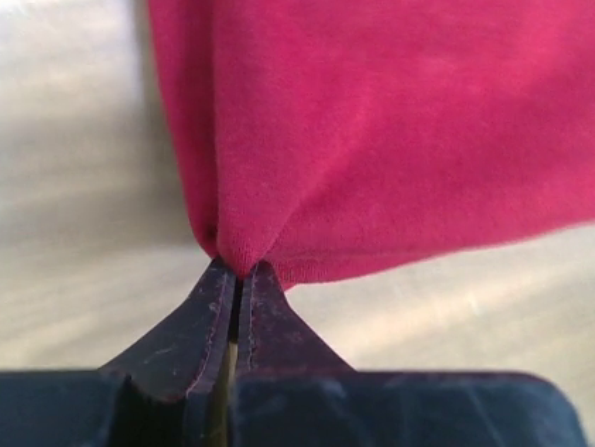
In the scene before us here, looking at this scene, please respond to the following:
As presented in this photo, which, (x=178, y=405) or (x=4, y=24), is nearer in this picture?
(x=178, y=405)

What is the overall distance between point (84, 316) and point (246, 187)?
0.066 metres

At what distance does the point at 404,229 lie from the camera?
0.612ft

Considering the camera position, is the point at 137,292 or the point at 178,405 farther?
the point at 137,292

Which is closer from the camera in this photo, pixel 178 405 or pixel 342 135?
pixel 178 405

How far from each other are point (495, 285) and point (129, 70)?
0.175 metres

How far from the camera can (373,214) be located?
17.8 cm

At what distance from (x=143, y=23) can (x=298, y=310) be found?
0.365 feet

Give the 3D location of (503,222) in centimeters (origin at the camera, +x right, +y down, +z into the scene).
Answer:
(7.7, 0.0, 21.2)

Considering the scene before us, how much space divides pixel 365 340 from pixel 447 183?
71 mm

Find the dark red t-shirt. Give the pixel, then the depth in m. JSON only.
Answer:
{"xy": [445, 45], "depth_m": 0.183}

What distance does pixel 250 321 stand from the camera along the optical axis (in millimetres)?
97

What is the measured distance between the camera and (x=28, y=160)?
140 millimetres

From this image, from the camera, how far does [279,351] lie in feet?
0.277

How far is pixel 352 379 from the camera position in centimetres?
3.4

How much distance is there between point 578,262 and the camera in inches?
10.12

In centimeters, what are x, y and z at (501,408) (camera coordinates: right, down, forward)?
(1.2, 1.1, 3.4)

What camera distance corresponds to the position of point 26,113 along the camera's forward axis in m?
0.135
